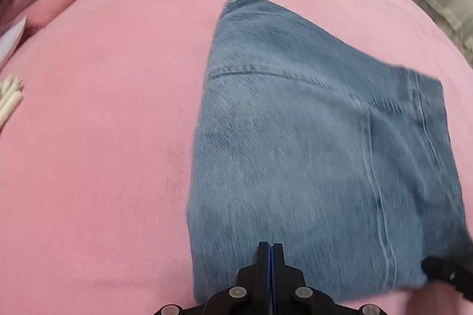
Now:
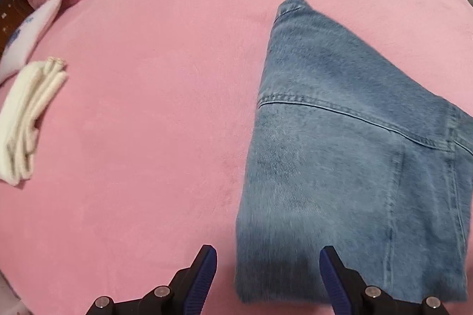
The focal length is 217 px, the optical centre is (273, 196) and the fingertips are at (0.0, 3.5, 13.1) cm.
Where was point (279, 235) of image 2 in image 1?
[242, 218]
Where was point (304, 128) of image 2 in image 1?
[256, 94]
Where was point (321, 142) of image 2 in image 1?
[278, 108]
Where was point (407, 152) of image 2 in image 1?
[373, 116]
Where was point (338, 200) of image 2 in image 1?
[308, 170]
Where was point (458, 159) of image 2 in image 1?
[428, 120]
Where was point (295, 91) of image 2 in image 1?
[243, 61]
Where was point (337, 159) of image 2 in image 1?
[299, 124]
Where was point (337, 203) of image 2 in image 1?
[308, 172]
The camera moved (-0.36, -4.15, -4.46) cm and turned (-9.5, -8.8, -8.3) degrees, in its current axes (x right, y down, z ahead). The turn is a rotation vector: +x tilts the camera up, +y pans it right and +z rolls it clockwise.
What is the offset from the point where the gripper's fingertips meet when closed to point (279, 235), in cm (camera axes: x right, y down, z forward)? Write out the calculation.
Match in image 1: (242, 218)
Lens distortion: small
Corrected for the turn = (242, 218) rotated by (9.5, 8.8, 8.3) degrees = (275, 180)
Shift in y = 180 - 235 = -55 px
Pixels from centre = 180 - 196 = -16 px
Depth = (focal length * move down - pixels from centre * move ahead) / shift = (217 * (-4.15) - (-16) * (-4.46)) / (-55) = (-900.55 - 71.36) / (-55) = -971.91 / (-55) = 17.7 cm
Right of the camera = (x - centre x) * depth / focal length = (279 - 273) * 17.7 / 217 = 0.5 cm
Down from the camera = (y - centre y) * depth / focal length = (235 - 196) * 17.7 / 217 = 3.2 cm
From the fingertips = (right, down, depth) - fingertips = (0.5, 3.2, 17.7) - (0.0, 3.5, 13.1) = (0.5, -0.3, 4.6) cm
Between the fingers? no
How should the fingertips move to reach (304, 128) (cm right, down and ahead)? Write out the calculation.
Match in image 1: (256, 94)
Lens distortion: small
Corrected for the turn = (256, 94) rotated by (9.5, 8.8, 8.3) degrees = (309, 46)
Shift in y = 46 - 128 = -82 px
Pixels from centre = 46 - 196 = -150 px
Depth = (focal length * move down - pixels from centre * move ahead) / shift = (217 * (-4.15) - (-150) * (-4.46)) / (-82) = (-900.55 - 669) / (-82) = -1569.55 / (-82) = 19.1 cm
Right of the camera ≈ 2.8 cm
Down from the camera ≈ -6.2 cm
From the fingertips = (right, down, depth) - fingertips = (2.8, -6.2, 19.1) - (0.0, 3.5, 13.1) = (2.8, -9.7, 6.0) cm
Between the fingers? no
